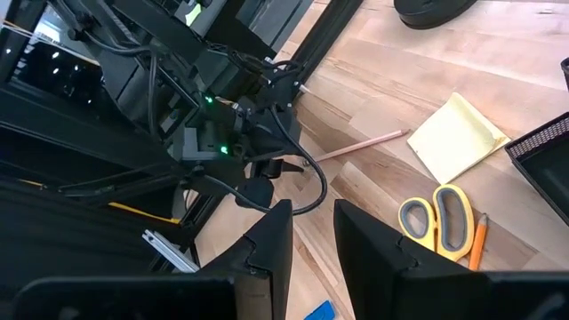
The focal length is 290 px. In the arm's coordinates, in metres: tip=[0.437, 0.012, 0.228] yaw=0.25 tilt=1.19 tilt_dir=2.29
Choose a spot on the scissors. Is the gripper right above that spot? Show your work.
Scissors: at (410, 204)
Going straight down, the gripper lands at: (510, 292)
Error right in the picture ≈ -0.057 m
Error up in the picture ≈ 0.097 m
Picture right, in the arm's axes = (cos(yaw), sin(yaw)) = (cos(0.25), sin(0.25)) = (0.969, 0.247)
Picture up, in the arm's axes = (-sin(yaw), cos(yaw)) = (-0.247, 0.969)
Move = error right · picture right + error up · picture up = -0.057 · (0.969, 0.247) + 0.097 · (-0.247, 0.969) = (-0.079, 0.080) m
Goal = tip + move = (0.437, 0.012) + (-0.079, 0.080) = (0.358, 0.092) m
Length of the move = √((-0.079)² + 0.080²) = 0.112 m
Lined up (within 0.02 m)? 0.112 ≥ 0.02, so no
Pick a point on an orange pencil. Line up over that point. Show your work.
Orange pencil: at (483, 222)
Going straight down, the gripper lands at: (510, 292)
Error right in the picture ≈ 0.002 m
Error up in the picture ≈ 0.058 m
Picture right, in the arm's axes = (cos(yaw), sin(yaw)) = (cos(0.25), sin(0.25)) = (0.969, 0.247)
Picture up, in the arm's axes = (-sin(yaw), cos(yaw)) = (-0.247, 0.969)
Move = error right · picture right + error up · picture up = 0.002 · (0.969, 0.247) + 0.058 · (-0.247, 0.969) = (-0.012, 0.057) m
Goal = tip + move = (0.437, 0.012) + (-0.012, 0.057) = (0.425, 0.069) m
Length of the move = √((-0.012)² + 0.057²) = 0.058 m
Already lined up (within 0.02 m)? 0.058 ≥ 0.02, so no
